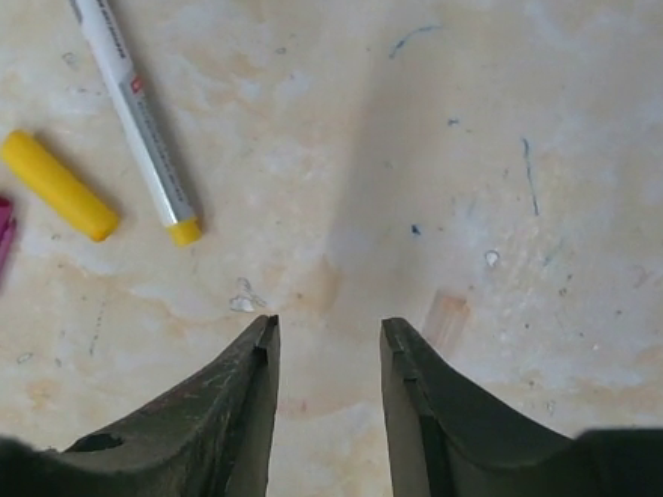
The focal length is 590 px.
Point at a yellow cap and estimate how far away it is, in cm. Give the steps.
Location: (30, 161)
Edges: (6, 140), (109, 234)
Apparent size = sqrt((109 - 6)^2 + (234 - 140)^2) = 139 px
Real size: about 4.3 cm
Depth = focal length * real size / apparent size = 590 * 4.3 / 139 = 18.3 cm
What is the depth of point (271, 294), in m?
0.20
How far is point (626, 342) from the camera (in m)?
0.19
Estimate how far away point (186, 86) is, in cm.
18.5
